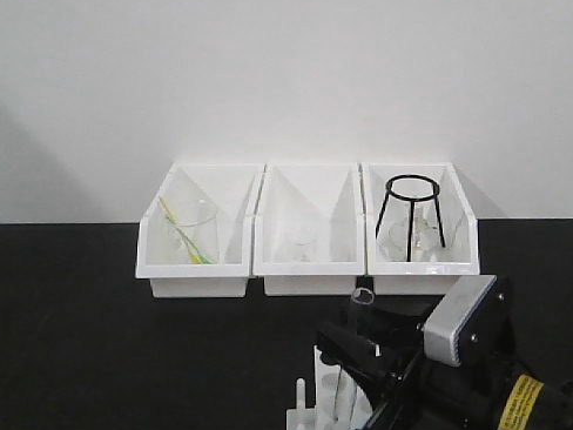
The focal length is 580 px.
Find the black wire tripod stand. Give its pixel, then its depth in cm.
(390, 193), 98.1 cm
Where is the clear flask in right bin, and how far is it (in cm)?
(393, 242), 94.1 cm
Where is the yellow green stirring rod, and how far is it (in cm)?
(195, 253), 90.1 cm
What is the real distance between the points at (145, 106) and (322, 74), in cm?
29.2
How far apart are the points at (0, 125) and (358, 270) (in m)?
0.634
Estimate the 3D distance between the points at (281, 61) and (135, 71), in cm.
23.1
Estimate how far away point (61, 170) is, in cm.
98.3
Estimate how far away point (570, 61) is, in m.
0.924
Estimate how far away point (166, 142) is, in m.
0.956
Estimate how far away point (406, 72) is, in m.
0.915
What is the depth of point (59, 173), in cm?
98.4
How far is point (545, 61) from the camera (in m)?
0.920
